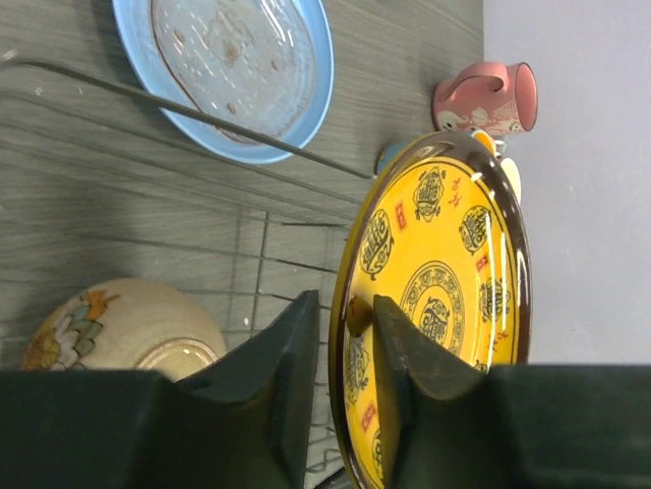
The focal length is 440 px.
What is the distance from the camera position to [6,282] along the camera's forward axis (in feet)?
0.85

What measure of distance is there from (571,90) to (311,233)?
52.8 cm

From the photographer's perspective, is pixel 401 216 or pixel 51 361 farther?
pixel 51 361

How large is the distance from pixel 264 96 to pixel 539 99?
0.54 meters

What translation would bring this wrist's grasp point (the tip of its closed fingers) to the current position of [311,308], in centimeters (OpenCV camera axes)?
(-1.0, 0.0, -2.0)

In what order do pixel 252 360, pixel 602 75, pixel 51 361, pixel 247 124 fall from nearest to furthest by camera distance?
1. pixel 252 360
2. pixel 51 361
3. pixel 247 124
4. pixel 602 75

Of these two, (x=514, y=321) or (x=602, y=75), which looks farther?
(x=602, y=75)

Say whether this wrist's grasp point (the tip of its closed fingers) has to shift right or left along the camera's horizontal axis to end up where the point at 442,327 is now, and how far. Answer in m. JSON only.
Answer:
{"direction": "right", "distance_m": 0.046}

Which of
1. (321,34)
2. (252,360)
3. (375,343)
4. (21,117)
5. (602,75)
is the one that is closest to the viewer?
(252,360)

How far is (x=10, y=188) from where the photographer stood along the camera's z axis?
0.26m

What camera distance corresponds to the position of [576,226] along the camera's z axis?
27.42 inches

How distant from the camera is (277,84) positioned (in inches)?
15.31

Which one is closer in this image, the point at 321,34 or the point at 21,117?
the point at 21,117

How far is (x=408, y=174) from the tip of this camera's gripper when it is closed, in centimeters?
5.2

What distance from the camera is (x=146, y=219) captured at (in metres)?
0.32

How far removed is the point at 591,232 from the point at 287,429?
0.74m

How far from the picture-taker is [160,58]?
300mm

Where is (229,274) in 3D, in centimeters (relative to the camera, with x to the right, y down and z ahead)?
(-7.9, 2.5, 37.0)

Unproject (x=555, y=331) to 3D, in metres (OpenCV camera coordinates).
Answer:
(0.401, 0.151, 0.737)

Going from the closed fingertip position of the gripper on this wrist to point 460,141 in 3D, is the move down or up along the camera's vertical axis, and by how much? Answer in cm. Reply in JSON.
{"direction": "up", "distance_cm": 6.1}

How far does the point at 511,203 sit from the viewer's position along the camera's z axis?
210mm

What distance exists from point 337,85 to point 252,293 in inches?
9.25

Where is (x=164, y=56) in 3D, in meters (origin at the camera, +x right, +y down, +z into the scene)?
(-0.110, -0.129, 0.307)

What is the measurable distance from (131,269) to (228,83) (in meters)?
0.16

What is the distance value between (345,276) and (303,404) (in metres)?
0.04

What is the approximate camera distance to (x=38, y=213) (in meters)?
0.27

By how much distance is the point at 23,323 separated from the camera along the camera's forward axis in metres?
0.27
